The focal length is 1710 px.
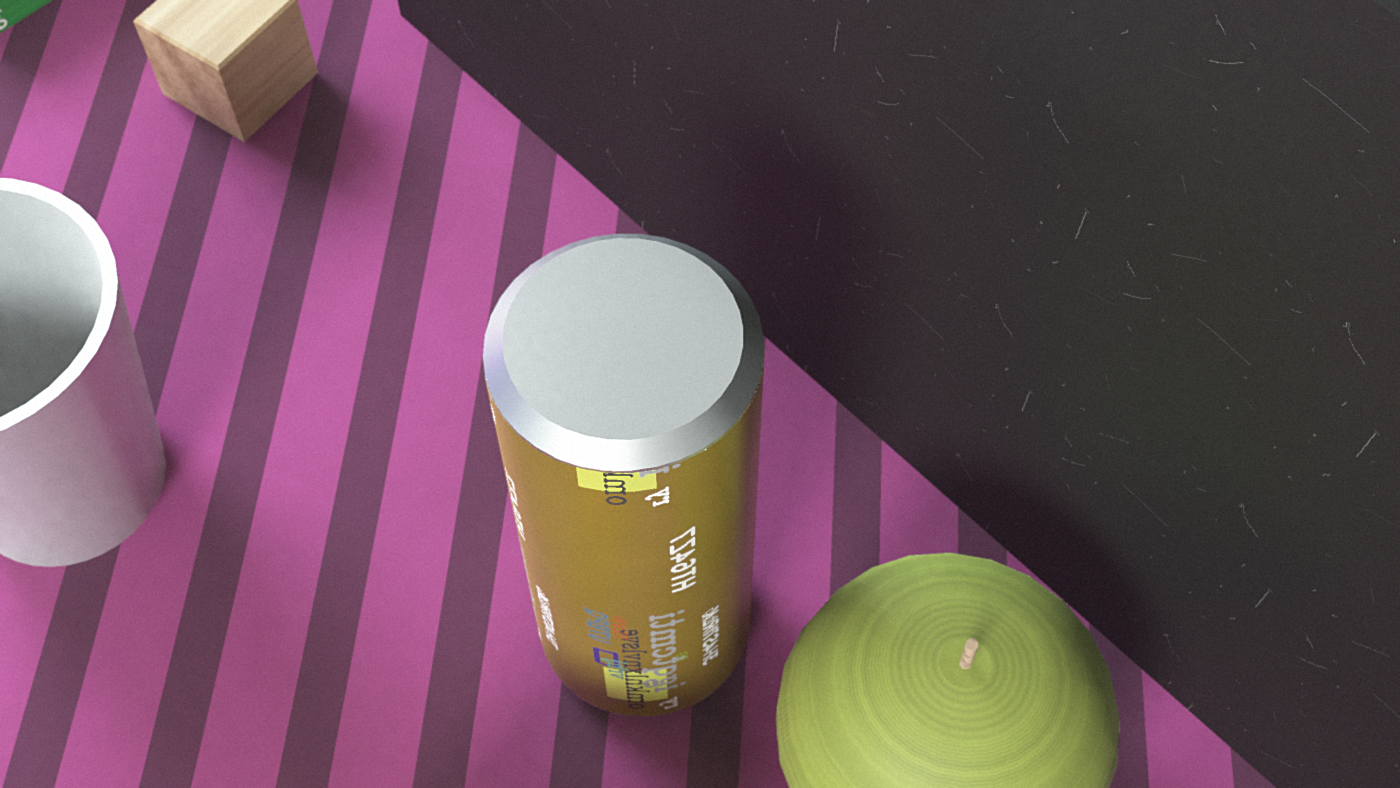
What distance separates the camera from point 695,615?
373 millimetres

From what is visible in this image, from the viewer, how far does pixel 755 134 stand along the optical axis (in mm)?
411

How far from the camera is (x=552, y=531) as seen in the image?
1.117ft

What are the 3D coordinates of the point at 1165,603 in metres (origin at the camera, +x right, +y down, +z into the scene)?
(0.108, 0.049, 0.398)

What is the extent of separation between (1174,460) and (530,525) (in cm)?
13.5

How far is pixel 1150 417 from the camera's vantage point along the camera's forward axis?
13.99 inches

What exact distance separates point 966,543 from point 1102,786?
0.095 metres

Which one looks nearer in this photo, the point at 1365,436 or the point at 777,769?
the point at 1365,436

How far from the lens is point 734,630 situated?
1.316 feet

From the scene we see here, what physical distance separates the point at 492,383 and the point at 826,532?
0.501ft

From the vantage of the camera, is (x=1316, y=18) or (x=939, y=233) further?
(x=939, y=233)

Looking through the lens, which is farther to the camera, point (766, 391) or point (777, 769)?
point (766, 391)

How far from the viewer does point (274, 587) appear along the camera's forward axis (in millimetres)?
440

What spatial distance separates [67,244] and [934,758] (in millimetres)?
236

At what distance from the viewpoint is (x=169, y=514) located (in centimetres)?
45.1

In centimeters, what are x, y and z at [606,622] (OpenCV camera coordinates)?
(-2.0, 4.9, 36.9)

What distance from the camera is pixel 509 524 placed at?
17.67 inches

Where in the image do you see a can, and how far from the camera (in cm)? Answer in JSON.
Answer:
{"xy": [632, 464], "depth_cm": 30.9}
